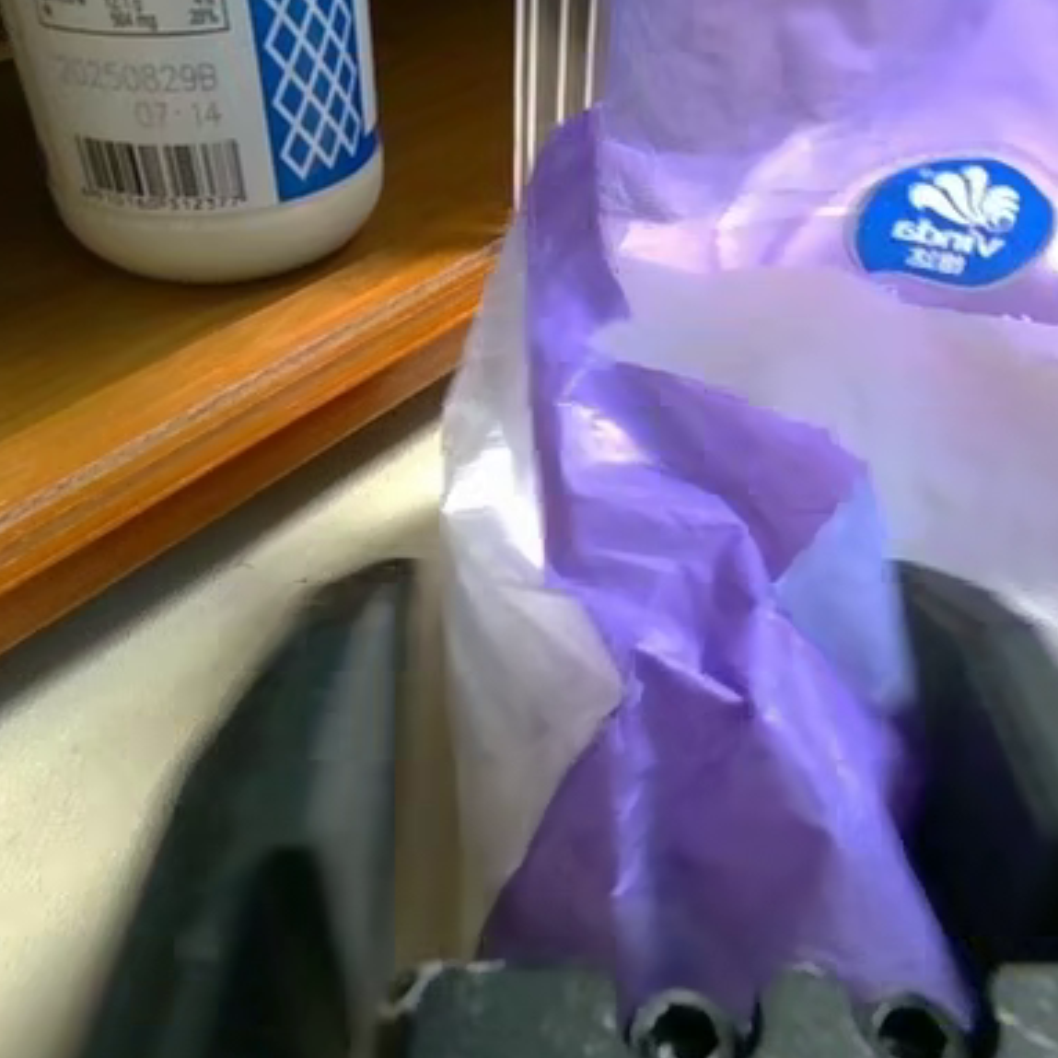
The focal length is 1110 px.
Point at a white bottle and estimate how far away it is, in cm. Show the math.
Position in the image: (189, 12)
Opposite edges: (25, 84), (370, 57)
Apparent span = sqrt((370 - 25)**2 + (84 - 57)**2) = 346 px
Physical span ~ 5.1 cm
Distance = focal length * physical span / apparent span = 1110 * 5.1 / 346 = 16.4 cm
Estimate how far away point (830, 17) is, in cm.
11.7
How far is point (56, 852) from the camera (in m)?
0.127
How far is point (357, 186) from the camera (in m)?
0.183
